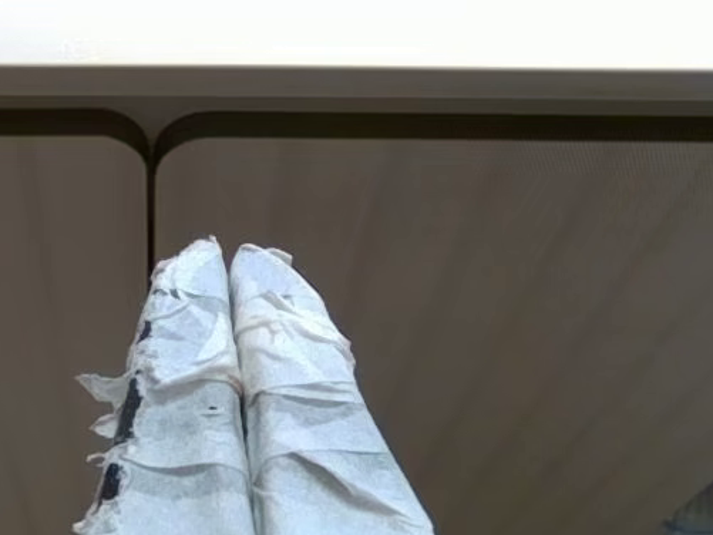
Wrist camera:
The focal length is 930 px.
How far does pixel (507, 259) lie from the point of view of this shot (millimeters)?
479 millimeters
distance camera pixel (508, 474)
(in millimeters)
700 millimeters
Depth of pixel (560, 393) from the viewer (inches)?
23.8 inches
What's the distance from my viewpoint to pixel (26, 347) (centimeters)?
49.3 centimeters
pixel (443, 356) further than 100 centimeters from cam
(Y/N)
N
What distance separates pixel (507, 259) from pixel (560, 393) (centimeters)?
15.7 centimeters
